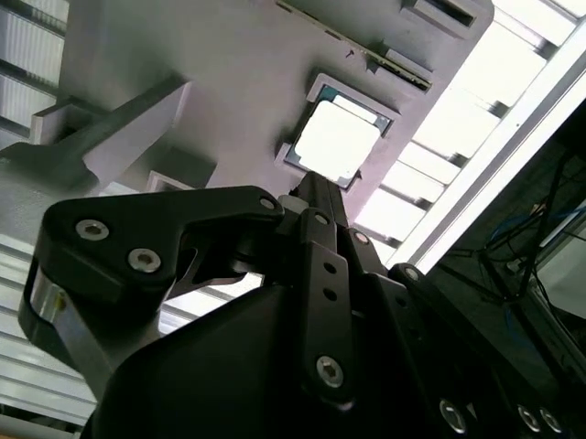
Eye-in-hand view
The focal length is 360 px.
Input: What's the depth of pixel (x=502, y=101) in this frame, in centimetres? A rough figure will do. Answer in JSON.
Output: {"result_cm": 23}
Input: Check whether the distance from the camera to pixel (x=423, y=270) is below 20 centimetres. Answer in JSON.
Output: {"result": false}
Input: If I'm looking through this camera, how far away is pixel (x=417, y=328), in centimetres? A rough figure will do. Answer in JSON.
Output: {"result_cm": 9}
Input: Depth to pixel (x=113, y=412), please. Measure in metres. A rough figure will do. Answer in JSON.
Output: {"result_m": 0.05}
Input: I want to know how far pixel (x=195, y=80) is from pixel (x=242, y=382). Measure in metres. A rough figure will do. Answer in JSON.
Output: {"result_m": 0.20}
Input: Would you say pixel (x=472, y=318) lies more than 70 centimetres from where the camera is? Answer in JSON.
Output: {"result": true}
